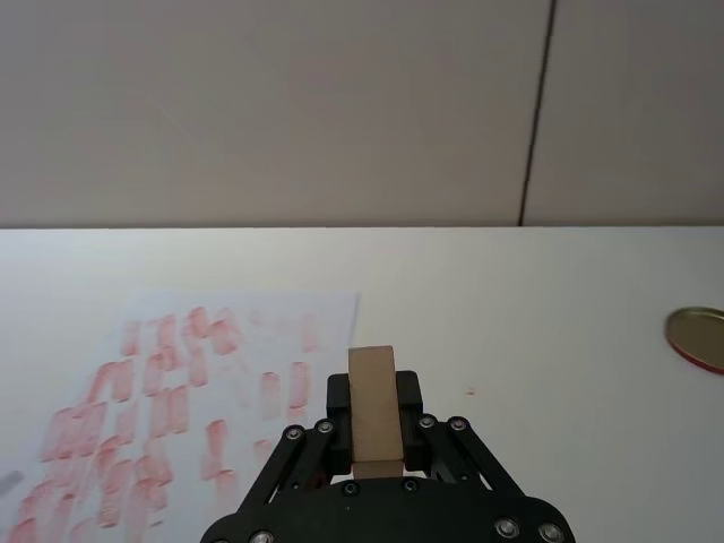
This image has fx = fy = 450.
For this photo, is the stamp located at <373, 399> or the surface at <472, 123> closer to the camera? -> The stamp located at <373, 399>
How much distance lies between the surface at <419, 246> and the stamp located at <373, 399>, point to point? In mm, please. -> 282 mm
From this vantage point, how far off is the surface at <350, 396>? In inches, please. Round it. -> 6 in
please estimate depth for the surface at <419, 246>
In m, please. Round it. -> 0.43 m
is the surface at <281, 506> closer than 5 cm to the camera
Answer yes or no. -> No
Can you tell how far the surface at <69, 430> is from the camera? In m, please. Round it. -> 0.30 m
